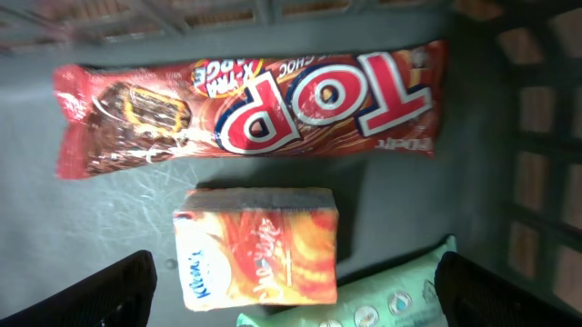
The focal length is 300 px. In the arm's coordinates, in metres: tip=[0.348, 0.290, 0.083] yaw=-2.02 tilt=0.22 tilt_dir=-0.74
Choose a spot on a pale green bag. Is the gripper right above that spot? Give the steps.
Pale green bag: pixel (391, 299)
Spot straight below the gripper: (286, 222)
Error right in the picture: about 0.055 m
Error up in the picture: about -0.049 m
Picture right, in the arm's axes = (cos(yaw), sin(yaw)) = (cos(-2.02), sin(-2.02)) = (-0.434, -0.901)
Picture up, in the arm's axes = (-sin(yaw), cos(yaw)) = (0.901, -0.434)
Move = error right * picture right + error up * picture up = 0.055 * (-0.434, -0.901) + (-0.049) * (0.901, -0.434) = (-0.068, -0.028) m
Goal = tip + move = (0.348, 0.290) + (-0.068, -0.028) = (0.280, 0.262) m
Length of the move = sqrt((-0.068)^2 + (-0.028)^2) = 0.074 m
Lined up (within 0.02 m)? 0.074 >= 0.02, so no
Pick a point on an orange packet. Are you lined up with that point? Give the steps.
Orange packet: pixel (255, 232)
Spot straight below the gripper: (286, 222)
Error right in the picture: about -0.013 m
Error up in the picture: about -0.005 m
Picture right, in the arm's axes = (cos(yaw), sin(yaw)) = (cos(-2.02), sin(-2.02)) = (-0.434, -0.901)
Picture up, in the arm's axes = (-sin(yaw), cos(yaw)) = (0.901, -0.434)
Move = error right * picture right + error up * picture up = -0.013 * (-0.434, -0.901) + (-0.005) * (0.901, -0.434) = (0.001, 0.014) m
Goal = tip + move = (0.348, 0.290) + (0.001, 0.014) = (0.349, 0.304) m
Length of the move = sqrt(0.001^2 + 0.014^2) = 0.014 m
Lined up (within 0.02 m)? 0.014 < 0.02, so yes
